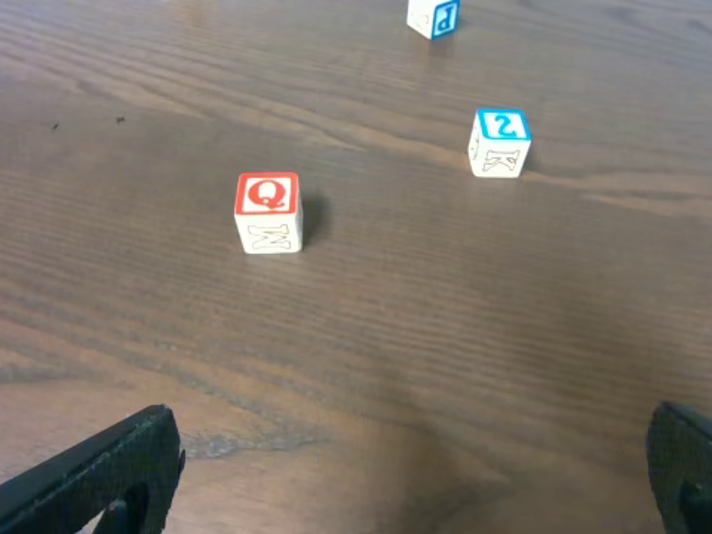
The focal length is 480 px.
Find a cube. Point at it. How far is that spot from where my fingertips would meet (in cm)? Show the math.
Where the fingertips would meet: at (405, 441), depth ≈ 9.5 cm
Cube: at (267, 212), depth ≈ 23.4 cm
Forward = object depth − fingertip depth = 23.4 − 9.5 = 13.9 cm
Right of the fingertips ≈ -6.7 cm
Down from the fingertips ≈ -6.0 cm
Total distance = √(forward² + right² + down²) = √(13.9² + (-6.7)² + (-6.0)²) = 16.6 cm
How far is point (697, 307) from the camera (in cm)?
25.9
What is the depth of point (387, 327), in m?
0.236
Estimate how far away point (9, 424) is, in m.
0.195
